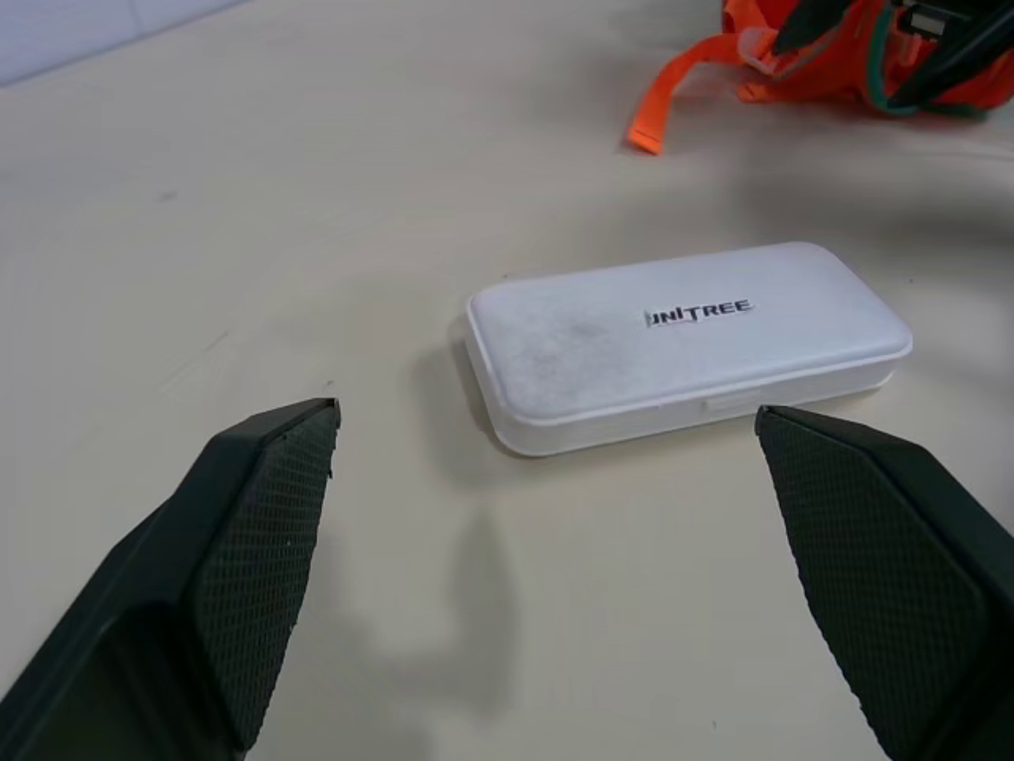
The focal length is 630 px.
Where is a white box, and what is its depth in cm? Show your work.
Location: (685, 336)
Endpoints: (477, 377), (888, 308)
Span in pixels = √((888 - 477)² + (377 - 308)²) = 417 px
Actual span ≈ 15.3 cm
Distance from the camera = focal length × actual span / span in pixels = 630 × 15.3 / 417 = 23.1 cm
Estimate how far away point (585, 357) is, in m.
0.206
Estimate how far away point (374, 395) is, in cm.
23.4
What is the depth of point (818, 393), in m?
0.221
